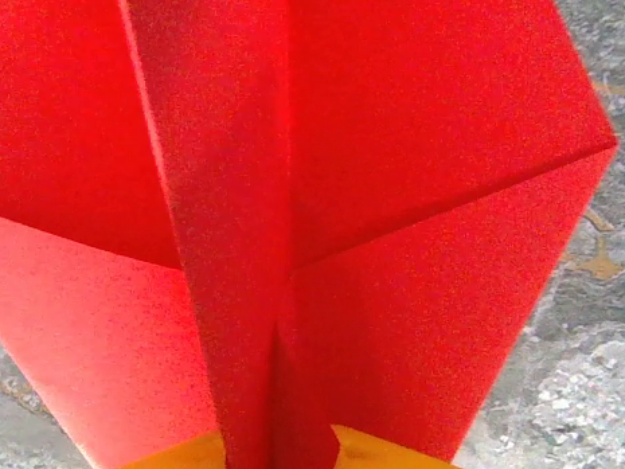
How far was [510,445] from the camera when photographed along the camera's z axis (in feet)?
0.344

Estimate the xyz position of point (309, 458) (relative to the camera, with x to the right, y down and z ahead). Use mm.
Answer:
(0, 33, 76)

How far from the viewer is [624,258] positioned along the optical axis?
0.103 meters

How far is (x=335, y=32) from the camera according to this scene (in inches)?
3.26

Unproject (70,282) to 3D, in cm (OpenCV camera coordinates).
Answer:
(-3.9, 0.8, 8.3)

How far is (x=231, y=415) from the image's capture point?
0.067m

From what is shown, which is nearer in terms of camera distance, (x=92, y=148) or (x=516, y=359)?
(x=92, y=148)

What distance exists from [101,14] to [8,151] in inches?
1.03

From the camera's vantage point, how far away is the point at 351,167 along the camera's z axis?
0.277 ft

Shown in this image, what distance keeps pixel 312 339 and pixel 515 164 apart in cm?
4.3

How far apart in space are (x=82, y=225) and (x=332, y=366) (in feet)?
0.151

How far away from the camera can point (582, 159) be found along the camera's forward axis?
0.291ft

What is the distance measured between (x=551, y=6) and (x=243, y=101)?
0.175ft

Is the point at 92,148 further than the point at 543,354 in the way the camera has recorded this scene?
No

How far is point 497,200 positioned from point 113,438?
0.259ft

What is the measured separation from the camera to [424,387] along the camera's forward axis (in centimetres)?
9.0

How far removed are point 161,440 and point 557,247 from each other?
76 millimetres

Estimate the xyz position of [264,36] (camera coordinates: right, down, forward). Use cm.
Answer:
(-0.7, -2.7, 7.4)

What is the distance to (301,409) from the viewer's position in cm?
8.0

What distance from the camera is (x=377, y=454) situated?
76 mm
